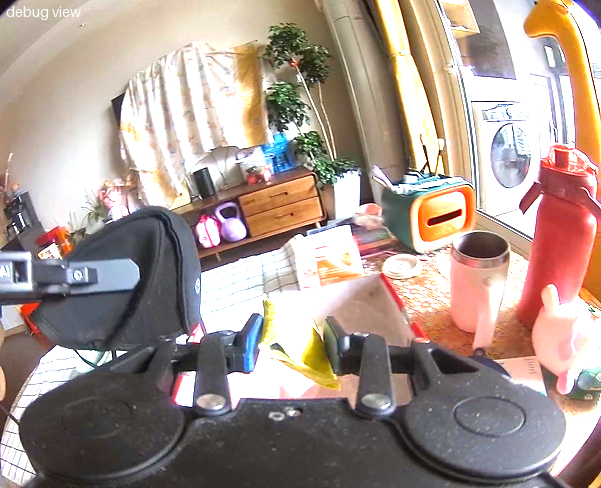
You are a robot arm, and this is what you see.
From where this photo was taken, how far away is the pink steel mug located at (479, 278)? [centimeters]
Somewhere near 29.4 centimeters.
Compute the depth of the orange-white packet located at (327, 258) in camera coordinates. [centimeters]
54.7 centimeters from the camera.
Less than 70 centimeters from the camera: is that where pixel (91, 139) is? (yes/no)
no
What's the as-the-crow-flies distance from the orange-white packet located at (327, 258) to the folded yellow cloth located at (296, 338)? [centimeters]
About 43.8 centimeters, straight-line.
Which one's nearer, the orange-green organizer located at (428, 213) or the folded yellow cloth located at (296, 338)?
The folded yellow cloth.
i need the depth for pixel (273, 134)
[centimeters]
The camera is 181.0 centimeters from pixel (273, 134).
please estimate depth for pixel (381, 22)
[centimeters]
The camera is 115.7 centimeters from pixel (381, 22).
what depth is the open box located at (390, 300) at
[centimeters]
I'd estimate 34.9 centimeters.
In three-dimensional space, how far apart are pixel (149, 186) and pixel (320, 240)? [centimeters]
~177.3 centimeters
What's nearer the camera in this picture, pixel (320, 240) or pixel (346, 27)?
I'd say pixel (320, 240).
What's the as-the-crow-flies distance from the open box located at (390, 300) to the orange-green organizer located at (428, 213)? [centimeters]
roughly 27.3 centimeters
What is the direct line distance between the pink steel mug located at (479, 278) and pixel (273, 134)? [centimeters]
Approximately 178.8 centimeters.
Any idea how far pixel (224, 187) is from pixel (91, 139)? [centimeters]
The distance is about 126.5 centimeters.
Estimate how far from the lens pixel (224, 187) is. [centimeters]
I'd estimate 206.1 centimeters.
